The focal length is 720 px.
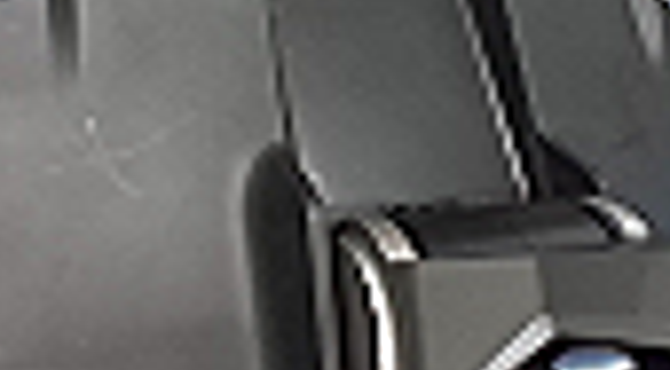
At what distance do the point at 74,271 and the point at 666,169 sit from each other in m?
0.439

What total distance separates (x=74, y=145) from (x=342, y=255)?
17.0 centimetres

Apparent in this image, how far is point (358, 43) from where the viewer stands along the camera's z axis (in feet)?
1.767

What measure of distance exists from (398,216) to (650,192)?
0.258 meters

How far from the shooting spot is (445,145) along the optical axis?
1.750 feet

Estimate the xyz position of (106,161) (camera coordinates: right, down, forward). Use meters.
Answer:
(-0.134, -0.014, 0.419)

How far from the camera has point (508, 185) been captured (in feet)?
1.777

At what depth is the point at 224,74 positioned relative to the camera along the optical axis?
0.454 m

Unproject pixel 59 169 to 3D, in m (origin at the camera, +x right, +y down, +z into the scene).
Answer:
(-0.159, -0.009, 0.411)

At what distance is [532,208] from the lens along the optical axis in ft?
1.358

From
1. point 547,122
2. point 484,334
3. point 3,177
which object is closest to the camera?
point 484,334

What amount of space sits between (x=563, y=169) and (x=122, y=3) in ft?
1.090

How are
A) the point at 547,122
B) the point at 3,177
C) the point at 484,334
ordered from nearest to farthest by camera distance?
1. the point at 484,334
2. the point at 3,177
3. the point at 547,122

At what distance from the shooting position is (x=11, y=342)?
1.250ft

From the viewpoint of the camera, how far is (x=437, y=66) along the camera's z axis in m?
0.555

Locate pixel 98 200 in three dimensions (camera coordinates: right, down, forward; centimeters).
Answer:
(-13.6, 0.9, 41.2)

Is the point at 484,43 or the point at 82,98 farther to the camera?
the point at 484,43

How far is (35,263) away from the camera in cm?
39.5

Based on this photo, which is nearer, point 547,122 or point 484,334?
point 484,334

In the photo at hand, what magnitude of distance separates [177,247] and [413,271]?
145 mm

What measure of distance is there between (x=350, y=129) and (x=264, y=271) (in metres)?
0.139

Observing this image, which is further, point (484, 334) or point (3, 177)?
point (3, 177)

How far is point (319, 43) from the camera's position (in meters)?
0.526
